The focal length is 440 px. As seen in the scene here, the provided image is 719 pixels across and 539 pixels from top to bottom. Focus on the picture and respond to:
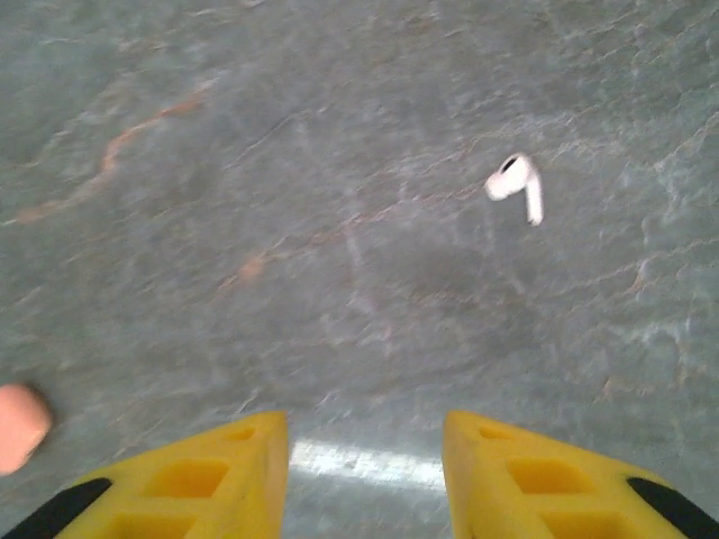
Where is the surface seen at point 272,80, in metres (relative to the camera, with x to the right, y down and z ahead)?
(-0.049, -0.098, 0.232)

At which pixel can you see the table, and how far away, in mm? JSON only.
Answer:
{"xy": [282, 168], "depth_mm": 236}

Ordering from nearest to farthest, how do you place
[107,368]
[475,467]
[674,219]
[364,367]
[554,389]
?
[475,467]
[674,219]
[554,389]
[364,367]
[107,368]

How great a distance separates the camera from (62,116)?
270mm

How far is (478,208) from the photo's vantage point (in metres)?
0.213

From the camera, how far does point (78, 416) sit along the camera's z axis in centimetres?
29.5

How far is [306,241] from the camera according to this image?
0.238m

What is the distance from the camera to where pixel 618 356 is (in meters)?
0.204

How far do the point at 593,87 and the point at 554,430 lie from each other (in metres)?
0.163

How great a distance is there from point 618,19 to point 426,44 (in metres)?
0.083

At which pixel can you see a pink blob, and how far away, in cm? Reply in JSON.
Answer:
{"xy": [20, 427], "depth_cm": 28.6}

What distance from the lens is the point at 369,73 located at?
219mm

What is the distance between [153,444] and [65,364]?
0.082 m

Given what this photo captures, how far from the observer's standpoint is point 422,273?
223mm

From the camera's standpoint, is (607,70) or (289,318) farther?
(289,318)

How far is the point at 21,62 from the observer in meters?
0.273

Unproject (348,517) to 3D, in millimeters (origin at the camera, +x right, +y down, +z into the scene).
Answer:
(-9, 144, 251)

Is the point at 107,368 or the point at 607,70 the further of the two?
the point at 107,368

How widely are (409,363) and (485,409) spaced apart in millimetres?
45
